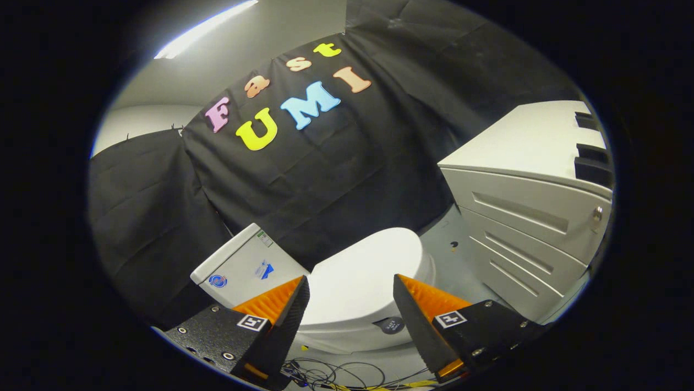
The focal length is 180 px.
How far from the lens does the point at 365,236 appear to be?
114.7cm

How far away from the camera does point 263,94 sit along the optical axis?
1.06 meters

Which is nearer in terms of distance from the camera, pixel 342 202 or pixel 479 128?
pixel 479 128

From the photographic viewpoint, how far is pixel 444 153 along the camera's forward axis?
3.320ft

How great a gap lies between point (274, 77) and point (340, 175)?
3.538 feet

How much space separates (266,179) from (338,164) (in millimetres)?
483

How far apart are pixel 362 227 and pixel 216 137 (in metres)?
1.37

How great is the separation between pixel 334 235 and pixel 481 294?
924 millimetres

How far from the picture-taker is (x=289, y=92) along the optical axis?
3.433 feet

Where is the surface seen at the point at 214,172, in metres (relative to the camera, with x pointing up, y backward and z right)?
(0.205, -1.067, -0.979)

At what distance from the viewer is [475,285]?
0.47 metres

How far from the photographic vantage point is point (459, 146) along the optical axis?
86.6cm

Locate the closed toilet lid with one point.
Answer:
(361, 278)

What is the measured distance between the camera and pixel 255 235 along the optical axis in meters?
0.55

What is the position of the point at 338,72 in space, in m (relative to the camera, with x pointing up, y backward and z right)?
(1.036, -1.024, -0.073)

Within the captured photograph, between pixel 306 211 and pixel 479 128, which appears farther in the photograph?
pixel 306 211

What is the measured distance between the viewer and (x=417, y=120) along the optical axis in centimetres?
100.0
